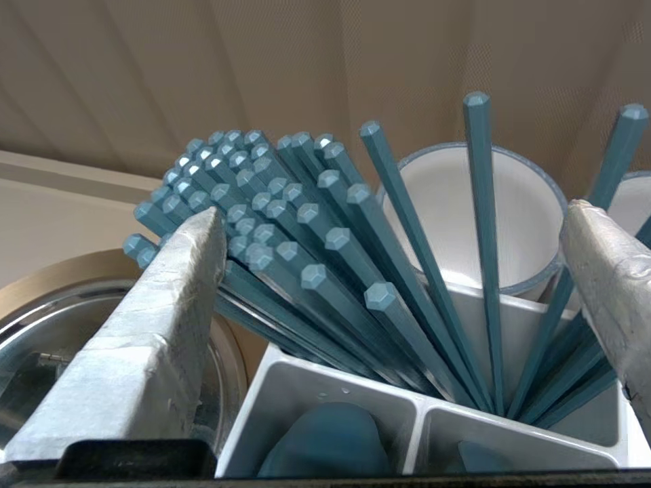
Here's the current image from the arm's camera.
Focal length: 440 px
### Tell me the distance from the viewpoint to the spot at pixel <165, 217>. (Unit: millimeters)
139 millimeters, roughly.

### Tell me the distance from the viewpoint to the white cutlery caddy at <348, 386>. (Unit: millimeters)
173 millimeters, roughly.

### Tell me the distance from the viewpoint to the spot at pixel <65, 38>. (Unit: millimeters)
311 millimeters, roughly.

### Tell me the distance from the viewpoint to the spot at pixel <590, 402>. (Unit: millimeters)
178 millimeters, roughly.

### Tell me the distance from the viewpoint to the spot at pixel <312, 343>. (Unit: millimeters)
157 millimeters, roughly.

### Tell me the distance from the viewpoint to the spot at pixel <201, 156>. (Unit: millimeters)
149 millimeters, roughly.

